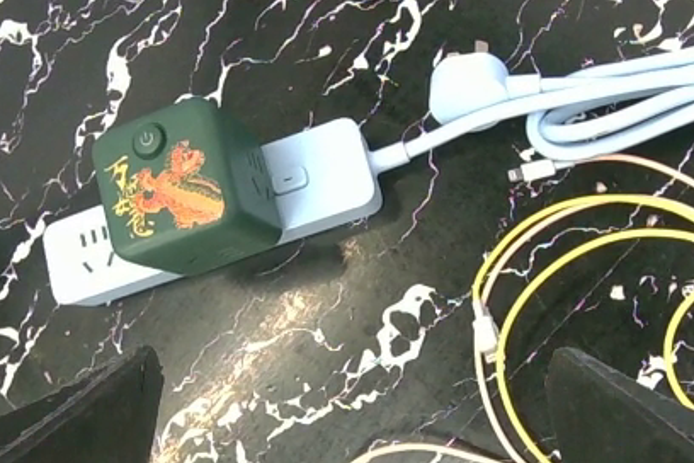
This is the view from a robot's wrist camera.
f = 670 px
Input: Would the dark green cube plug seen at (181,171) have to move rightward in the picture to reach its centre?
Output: yes
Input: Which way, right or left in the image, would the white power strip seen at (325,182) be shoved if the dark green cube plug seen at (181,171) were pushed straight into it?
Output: right
